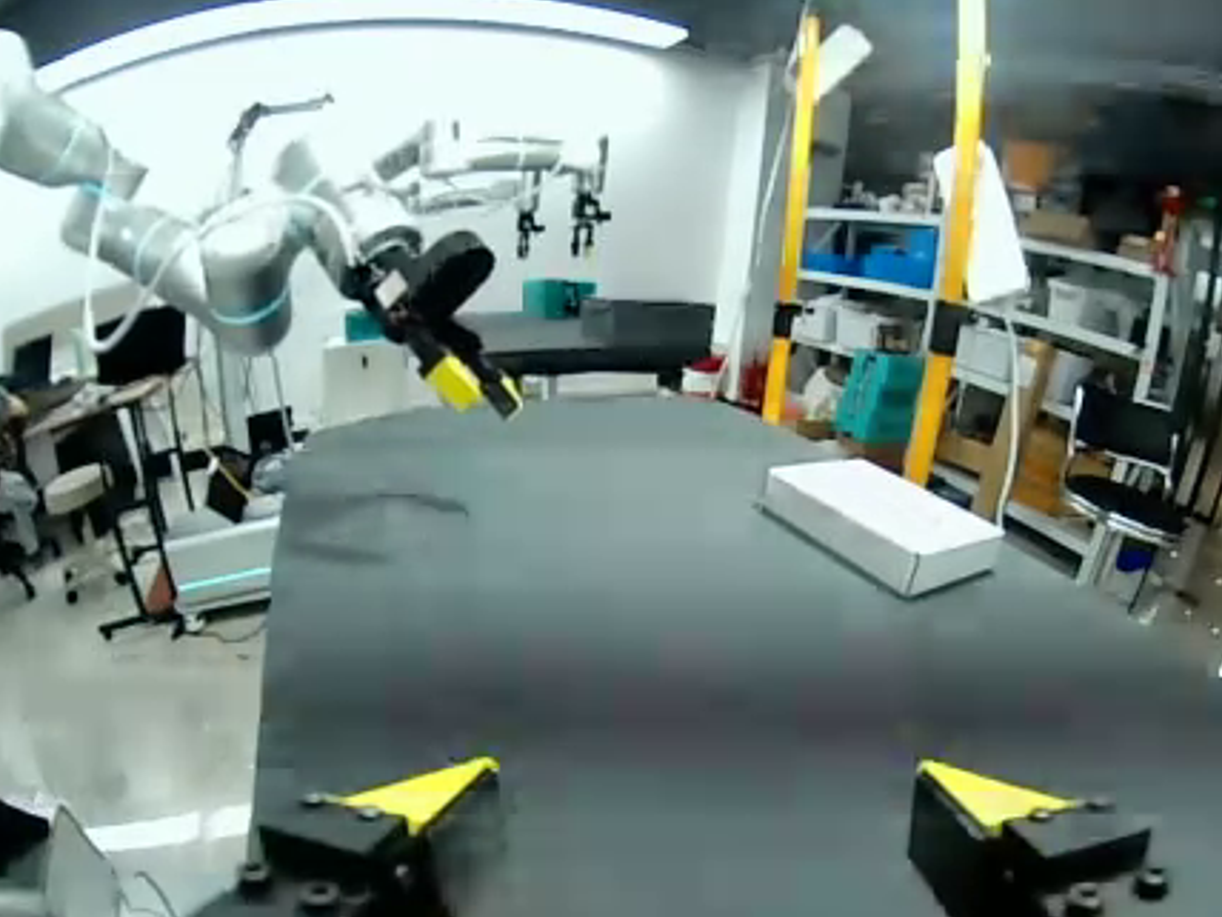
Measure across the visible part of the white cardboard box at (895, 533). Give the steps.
Real span ≈ 21.8 cm
Edges: (772, 472), (974, 573)
Span in the image = √((974 − 772)² + (573 − 472)²) = 226 px
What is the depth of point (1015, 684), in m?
0.379
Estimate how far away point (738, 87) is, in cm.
310.3
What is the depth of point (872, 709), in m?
0.349
